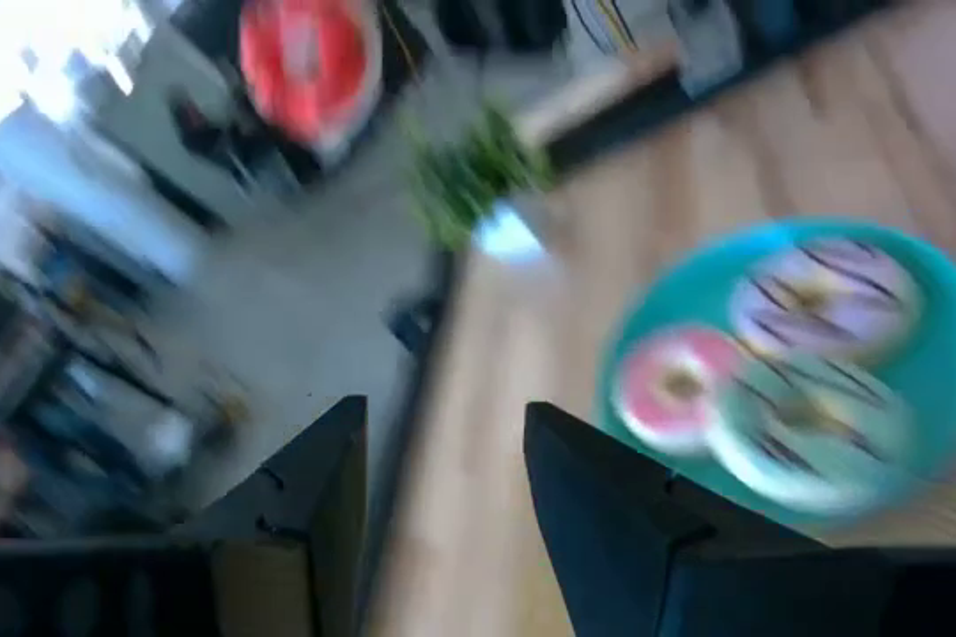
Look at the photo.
Q: The pink-iced donut at (673, 370) — how far ahead of the fingertips along the approach axis?
Options: 228 millimeters | 67 millimeters | 123 millimeters
A: 228 millimeters
Q: Along the tool's pointing axis, how far past the tip is the lilac donut at (827, 299)?
Options: 198 millimeters | 292 millimeters
A: 198 millimeters
Q: What is the distance that the fingertips are from the blue plate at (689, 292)?
Options: 143 millimeters | 222 millimeters | 346 millimeters
A: 346 millimeters
Q: Can you see if the lilac donut at (827, 299) is left of the fingertips?
Options: No | Yes
A: No
Q: What lateral correction lines the TCP up with the pink-iced donut at (673, 370)?
Options: 158 millimeters left | 158 millimeters right
A: 158 millimeters right
